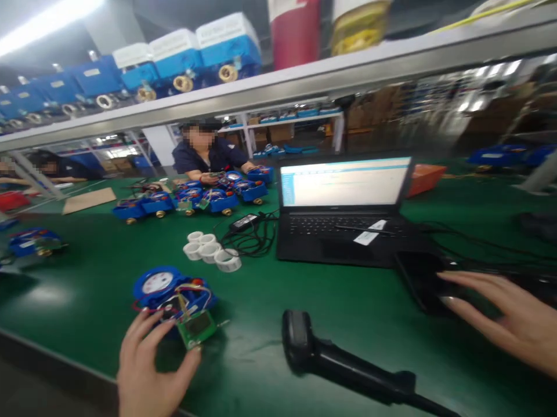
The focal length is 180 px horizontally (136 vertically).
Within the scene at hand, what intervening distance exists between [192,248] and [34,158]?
2030 mm

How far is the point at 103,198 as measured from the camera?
3.111 ft

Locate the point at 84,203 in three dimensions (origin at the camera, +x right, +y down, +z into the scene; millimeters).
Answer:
(-1187, -39, 880)

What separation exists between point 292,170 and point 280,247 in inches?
11.68

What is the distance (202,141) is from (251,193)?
0.604m

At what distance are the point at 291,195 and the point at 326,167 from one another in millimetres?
142

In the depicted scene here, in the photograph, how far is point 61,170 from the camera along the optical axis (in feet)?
4.202

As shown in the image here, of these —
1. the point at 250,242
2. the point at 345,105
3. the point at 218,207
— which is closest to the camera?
the point at 345,105

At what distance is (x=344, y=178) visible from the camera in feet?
1.864

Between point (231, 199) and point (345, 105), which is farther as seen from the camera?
point (231, 199)

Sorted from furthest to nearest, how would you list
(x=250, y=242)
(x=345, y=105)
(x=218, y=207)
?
(x=218, y=207), (x=250, y=242), (x=345, y=105)

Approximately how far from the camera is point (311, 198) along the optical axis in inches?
24.22

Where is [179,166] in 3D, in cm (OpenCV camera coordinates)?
(-58.6, -33.7, 98.1)

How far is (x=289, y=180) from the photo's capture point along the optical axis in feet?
1.883

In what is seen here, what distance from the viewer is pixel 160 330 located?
203mm

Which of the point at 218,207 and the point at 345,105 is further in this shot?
the point at 218,207

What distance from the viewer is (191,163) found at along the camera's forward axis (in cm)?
97.7

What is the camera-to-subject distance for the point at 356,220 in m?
0.603

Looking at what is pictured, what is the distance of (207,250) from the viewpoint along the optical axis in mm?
441

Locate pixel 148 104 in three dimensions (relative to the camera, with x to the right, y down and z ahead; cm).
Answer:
(-27.4, -29.6, 33.4)

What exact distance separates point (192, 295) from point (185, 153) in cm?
100.4

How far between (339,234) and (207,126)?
35.25 inches
